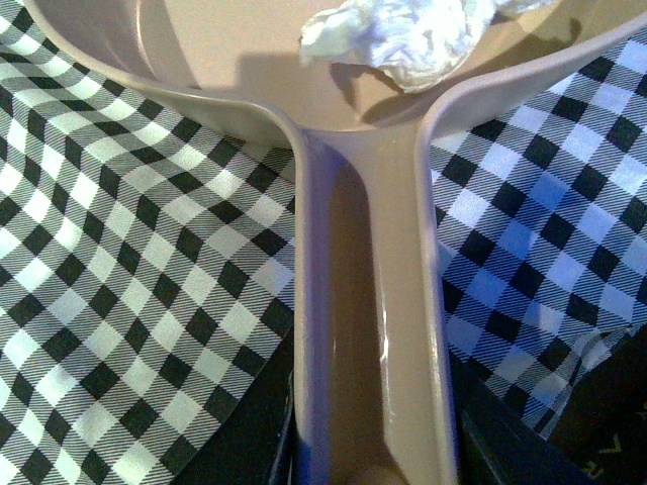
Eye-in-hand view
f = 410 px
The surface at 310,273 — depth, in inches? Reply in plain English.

The estimated depth of the surface at 310,273 from the camera is 3.1 in.

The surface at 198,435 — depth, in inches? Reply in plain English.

The estimated depth of the surface at 198,435 from the camera is 5.1 in.

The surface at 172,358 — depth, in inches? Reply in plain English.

The estimated depth of the surface at 172,358 from the camera is 5.3 in.

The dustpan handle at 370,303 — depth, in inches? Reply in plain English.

The estimated depth of the dustpan handle at 370,303 from the camera is 3.5 in.

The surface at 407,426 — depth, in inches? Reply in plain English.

The estimated depth of the surface at 407,426 from the camera is 3.0 in.

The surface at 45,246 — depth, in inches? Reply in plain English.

The estimated depth of the surface at 45,246 from the camera is 6.1 in.

